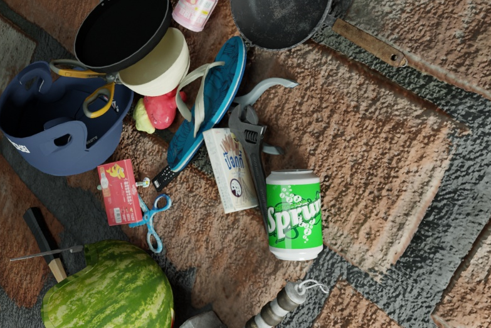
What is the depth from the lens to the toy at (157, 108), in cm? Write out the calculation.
Opposite edges: (133, 111), (176, 111)
True size across the view ≈ 8.8 cm
Size in pixels = 176 − 133 = 43 px
Focal length ≈ 580 px
Distance from the camera = focal length × true size / size in pixels = 580 × 8.8 / 43 = 118.7 cm
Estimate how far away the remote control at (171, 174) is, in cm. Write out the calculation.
Opposite edges: (155, 190), (199, 151)
True size across the view ≈ 11.8 cm
Size in pixels = √((199 − 155)² + (190 − 151)²) = 59 px
Distance from the camera = focal length × true size / size in pixels = 580 × 11.8 / 59 = 116.0 cm
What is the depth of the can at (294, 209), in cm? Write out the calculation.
Opposite edges: (292, 170), (296, 260)
True size across the view ≈ 14.9 cm
Size in pixels = √((296 − 292)² + (260 − 170)²) = 90 px
Distance from the camera = focal length × true size / size in pixels = 580 × 14.9 / 90 = 96.0 cm
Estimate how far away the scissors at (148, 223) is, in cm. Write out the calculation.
Opposite edges: (165, 193), (154, 253)
True size across the view ≈ 12.6 cm
Size in pixels = √((165 − 154)² + (253 − 193)²) = 61 px
Distance from the camera = focal length × true size / size in pixels = 580 × 12.6 / 61 = 119.8 cm
